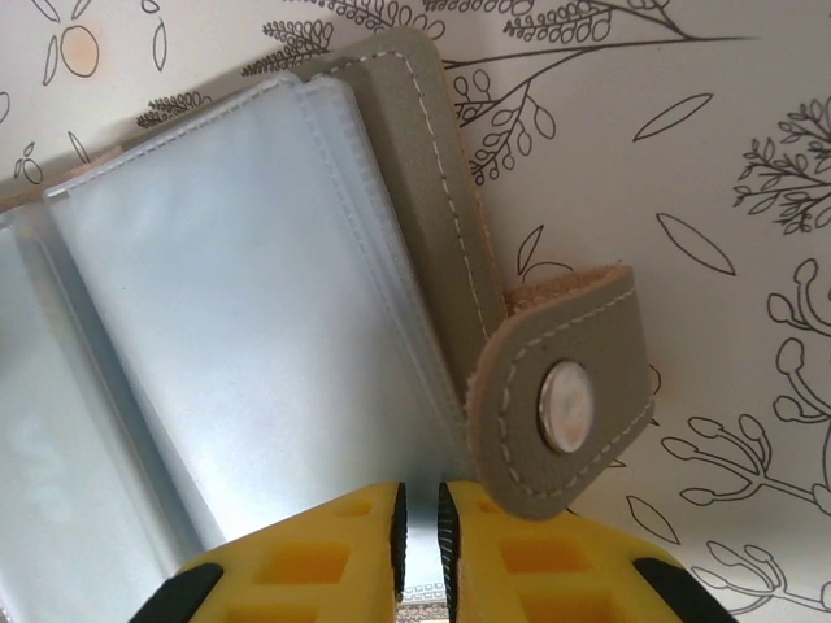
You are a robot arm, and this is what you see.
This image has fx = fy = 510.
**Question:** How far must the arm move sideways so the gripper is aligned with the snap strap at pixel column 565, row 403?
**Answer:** Right: 1.6 centimetres

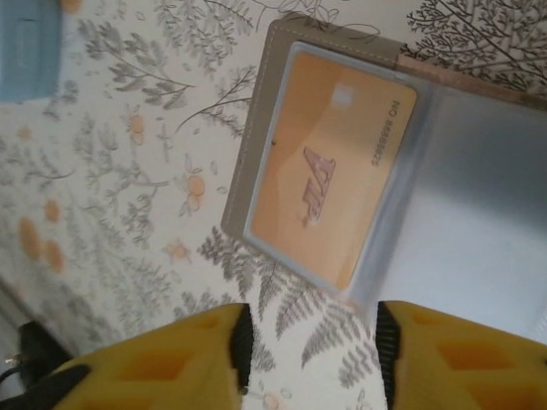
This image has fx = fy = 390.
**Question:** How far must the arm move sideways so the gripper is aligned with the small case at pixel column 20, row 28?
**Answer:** Left: 17.9 centimetres

